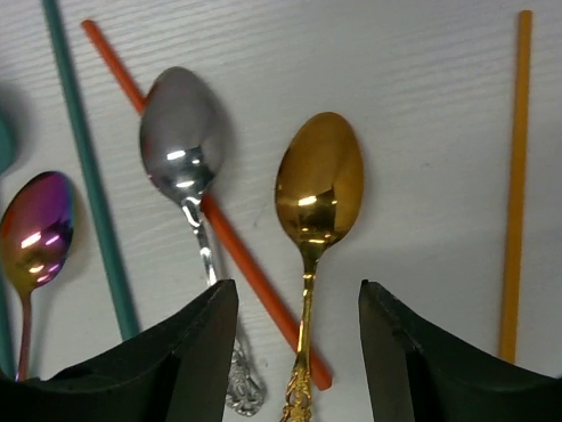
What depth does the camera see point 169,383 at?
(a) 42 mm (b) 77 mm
b
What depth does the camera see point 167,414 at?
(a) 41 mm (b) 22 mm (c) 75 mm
c
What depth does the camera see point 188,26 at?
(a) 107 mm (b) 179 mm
b
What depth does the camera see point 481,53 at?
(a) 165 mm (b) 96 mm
a
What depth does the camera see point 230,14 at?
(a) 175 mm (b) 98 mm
a
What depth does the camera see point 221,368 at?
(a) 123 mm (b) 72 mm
a
